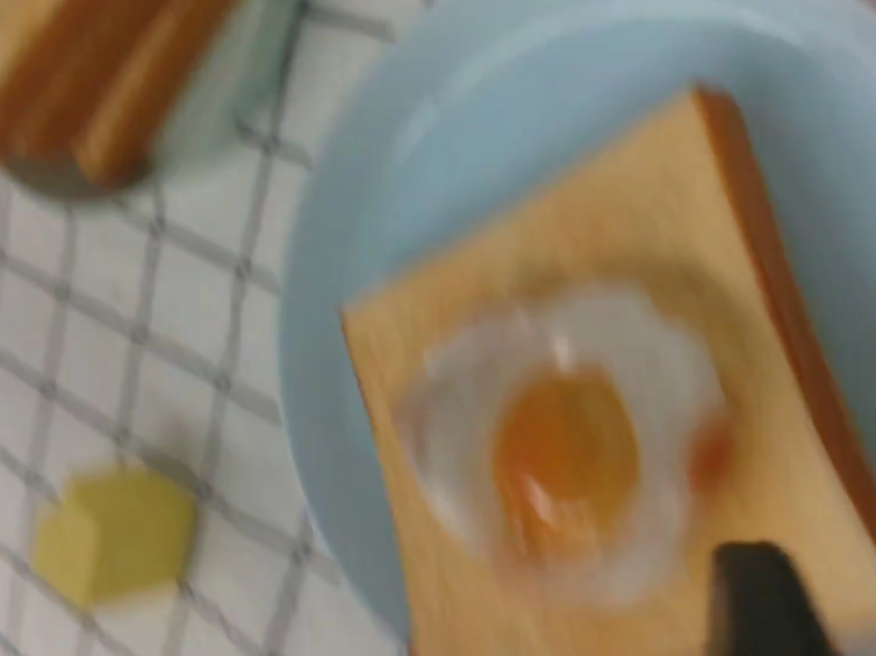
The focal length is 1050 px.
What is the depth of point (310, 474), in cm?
29.2
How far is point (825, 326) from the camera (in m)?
0.216
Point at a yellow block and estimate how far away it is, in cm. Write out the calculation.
Pixel: (114, 536)
Endpoints: (33, 558), (194, 509)
Span in pixels = √((194 - 33)² + (558 - 509)²) = 168 px
True span ≈ 5.5 cm
Depth = focal length × true span / span in pixels = 1050 × 5.5 / 168 = 34.4 cm
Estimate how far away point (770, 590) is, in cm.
10.0
